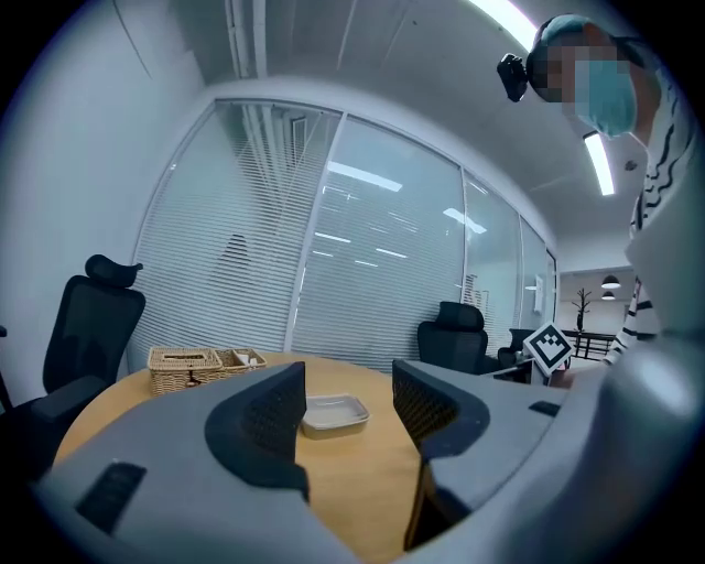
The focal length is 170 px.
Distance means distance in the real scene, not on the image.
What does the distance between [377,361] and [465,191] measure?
1614 millimetres

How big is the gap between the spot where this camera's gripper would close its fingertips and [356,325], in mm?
837

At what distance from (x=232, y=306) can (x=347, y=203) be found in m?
0.87

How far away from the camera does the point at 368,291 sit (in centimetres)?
95.3

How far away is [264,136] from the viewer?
83.6cm

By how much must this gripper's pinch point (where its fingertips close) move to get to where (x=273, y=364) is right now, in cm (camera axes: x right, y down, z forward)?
(-34.3, 29.7, 51.8)

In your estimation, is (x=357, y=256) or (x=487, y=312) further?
(x=487, y=312)

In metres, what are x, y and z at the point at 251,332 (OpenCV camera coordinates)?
(-0.519, 0.259, 0.763)

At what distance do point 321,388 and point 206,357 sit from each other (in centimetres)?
38.4

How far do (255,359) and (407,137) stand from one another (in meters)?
1.80

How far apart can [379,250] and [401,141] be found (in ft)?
3.33

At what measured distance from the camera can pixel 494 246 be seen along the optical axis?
1.32 meters

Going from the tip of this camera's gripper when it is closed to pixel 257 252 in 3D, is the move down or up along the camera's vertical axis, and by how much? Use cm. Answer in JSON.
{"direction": "up", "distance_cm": 20.7}

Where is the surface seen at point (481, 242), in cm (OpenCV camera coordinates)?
(117.0, -35.4, 126.4)

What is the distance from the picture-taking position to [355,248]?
94.6 cm

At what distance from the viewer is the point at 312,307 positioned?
866 mm

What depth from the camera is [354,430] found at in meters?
0.33

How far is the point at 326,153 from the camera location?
929 millimetres

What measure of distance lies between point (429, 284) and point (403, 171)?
0.86 metres

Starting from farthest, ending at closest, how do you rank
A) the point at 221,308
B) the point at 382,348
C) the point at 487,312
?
1. the point at 487,312
2. the point at 382,348
3. the point at 221,308

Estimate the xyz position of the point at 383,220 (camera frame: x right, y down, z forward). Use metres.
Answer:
(0.198, -0.387, 1.004)

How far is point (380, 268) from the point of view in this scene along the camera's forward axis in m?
0.98

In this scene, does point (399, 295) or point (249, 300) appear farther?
point (399, 295)

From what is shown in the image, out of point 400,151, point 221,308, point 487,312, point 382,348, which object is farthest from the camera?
point 487,312

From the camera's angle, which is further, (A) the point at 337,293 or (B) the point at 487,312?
(B) the point at 487,312

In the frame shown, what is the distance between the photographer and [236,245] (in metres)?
0.77

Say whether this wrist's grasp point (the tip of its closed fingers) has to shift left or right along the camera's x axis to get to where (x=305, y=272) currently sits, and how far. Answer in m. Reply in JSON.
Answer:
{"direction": "left", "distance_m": 0.258}
